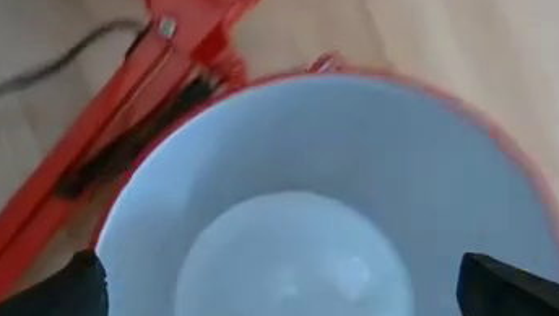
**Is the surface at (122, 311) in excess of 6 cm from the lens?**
Yes.

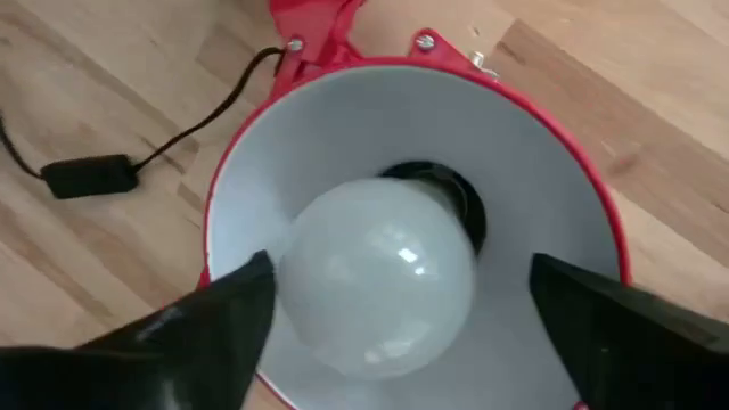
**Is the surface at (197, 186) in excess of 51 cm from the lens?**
No.

